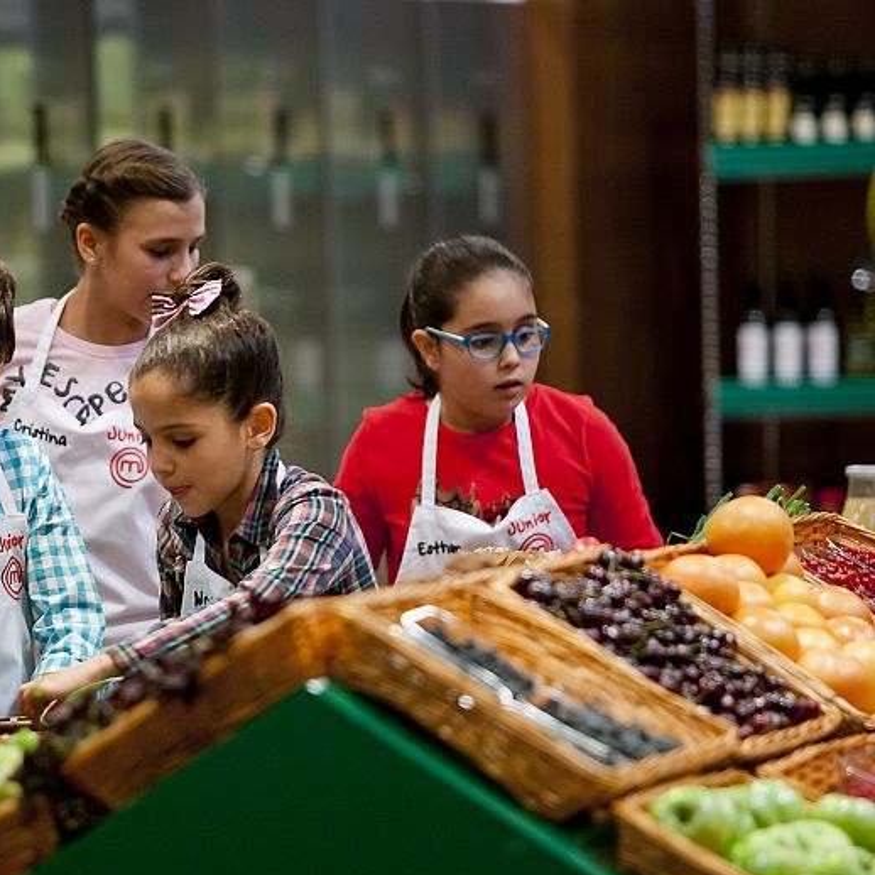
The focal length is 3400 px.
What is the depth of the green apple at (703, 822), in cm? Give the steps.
Edge pixels: (665, 790), (747, 833)
Actual size ≈ 8.9 cm
Apparent size = √((747 − 665)² + (833 − 790)²) = 93 px
Depth = focal length × actual size / apparent size = 3400 × 8.9 / 93 = 325.4 cm
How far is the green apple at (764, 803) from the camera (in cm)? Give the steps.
Edge pixels: (729, 791), (806, 814)
Actual size ≈ 8.1 cm
Apparent size = √((806 − 729)² + (814 − 791)²) = 80 px
Depth = focal length × actual size / apparent size = 3400 × 8.1 / 80 = 344.2 cm
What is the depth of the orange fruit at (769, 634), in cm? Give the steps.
Edge pixels: (738, 611), (800, 653)
Actual size ≈ 9.9 cm
Apparent size = √((800 − 738)² + (653 − 611)²) = 75 px
Depth = focal length × actual size / apparent size = 3400 × 9.9 / 75 = 448.8 cm
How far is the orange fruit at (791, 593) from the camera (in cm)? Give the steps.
Edge pixels: (766, 587), (816, 593)
Actual size ≈ 7.2 cm
Apparent size = √((816 − 766)² + (593 − 587)²) = 50 px
Depth = focal length × actual size / apparent size = 3400 × 7.2 / 50 = 489.6 cm
